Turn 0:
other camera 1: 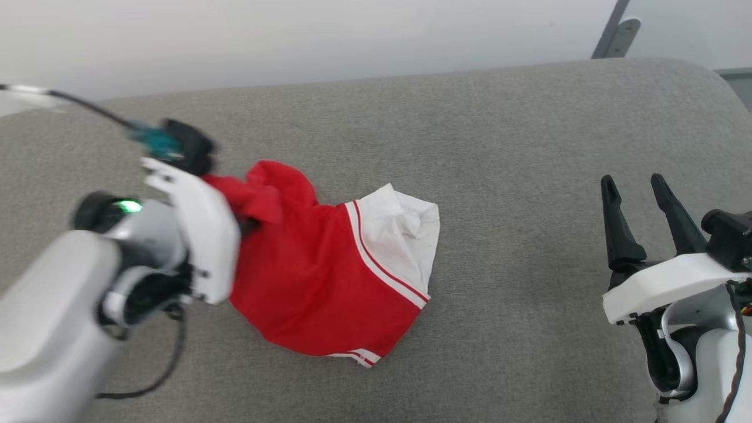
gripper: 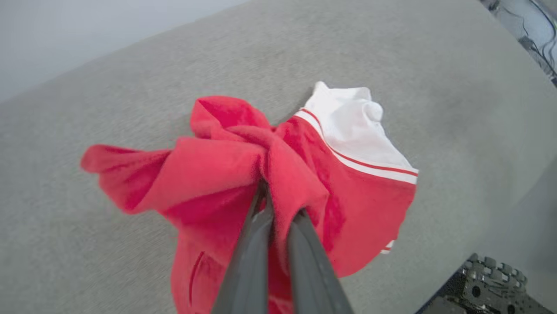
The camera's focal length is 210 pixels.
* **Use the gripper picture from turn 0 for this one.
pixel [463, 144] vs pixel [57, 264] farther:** pixel [463, 144]
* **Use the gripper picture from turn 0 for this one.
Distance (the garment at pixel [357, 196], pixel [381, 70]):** 20.0 cm
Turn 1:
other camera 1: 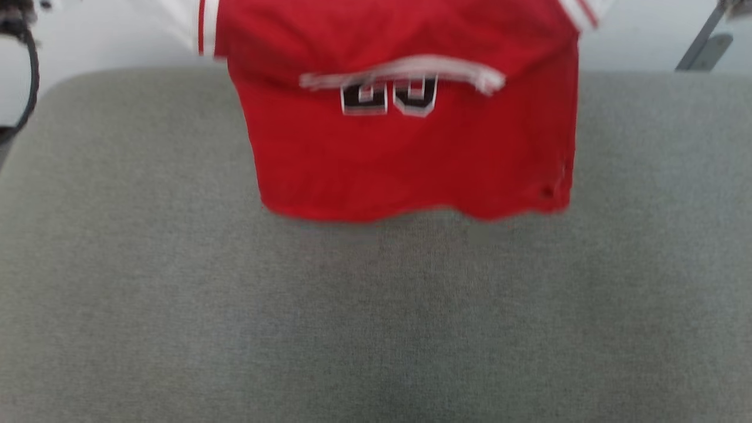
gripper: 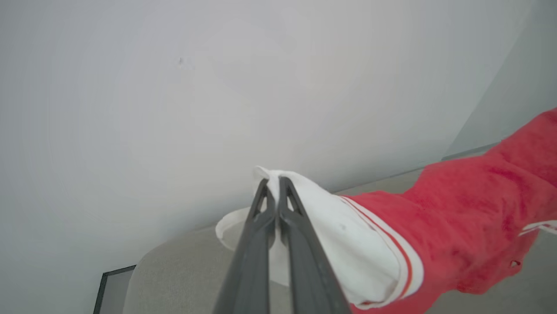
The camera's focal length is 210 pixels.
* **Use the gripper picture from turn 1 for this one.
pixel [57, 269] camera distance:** 53.6 cm
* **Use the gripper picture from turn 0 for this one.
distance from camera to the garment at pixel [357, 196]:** 22.2 cm
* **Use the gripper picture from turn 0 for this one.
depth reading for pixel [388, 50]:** 32.7 cm
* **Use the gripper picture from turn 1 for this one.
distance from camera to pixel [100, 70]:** 30.4 cm
